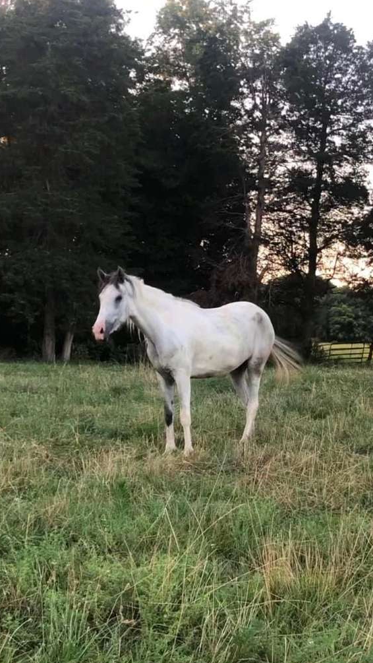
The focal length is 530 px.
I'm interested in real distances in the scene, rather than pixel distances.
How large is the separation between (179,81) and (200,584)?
102 feet

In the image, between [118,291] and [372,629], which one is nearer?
[372,629]

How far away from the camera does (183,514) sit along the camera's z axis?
12.0ft

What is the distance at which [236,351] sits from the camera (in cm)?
633

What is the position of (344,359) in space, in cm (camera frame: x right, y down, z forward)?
(877, 157, 2939)

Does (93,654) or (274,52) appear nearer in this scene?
(93,654)

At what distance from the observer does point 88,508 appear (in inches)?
141

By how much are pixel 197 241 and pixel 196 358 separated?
72.3 feet

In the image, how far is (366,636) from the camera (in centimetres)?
231

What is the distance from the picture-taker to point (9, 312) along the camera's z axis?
20.1 meters

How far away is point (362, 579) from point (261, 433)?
341 centimetres

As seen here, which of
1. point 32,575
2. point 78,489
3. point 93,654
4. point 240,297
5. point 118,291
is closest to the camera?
point 93,654

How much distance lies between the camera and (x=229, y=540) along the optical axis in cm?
328

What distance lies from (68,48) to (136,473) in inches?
781

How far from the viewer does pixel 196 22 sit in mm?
30573

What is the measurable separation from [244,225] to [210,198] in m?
2.13

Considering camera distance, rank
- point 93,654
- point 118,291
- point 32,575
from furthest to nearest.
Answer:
point 118,291
point 32,575
point 93,654

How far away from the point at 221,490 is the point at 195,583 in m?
1.51

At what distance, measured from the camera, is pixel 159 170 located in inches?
1024

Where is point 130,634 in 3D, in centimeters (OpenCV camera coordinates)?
(-25, 136, 239)

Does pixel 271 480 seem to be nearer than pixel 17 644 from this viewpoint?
No

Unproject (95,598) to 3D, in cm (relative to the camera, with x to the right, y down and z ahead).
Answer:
(-43, 125, 249)

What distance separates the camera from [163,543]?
315cm
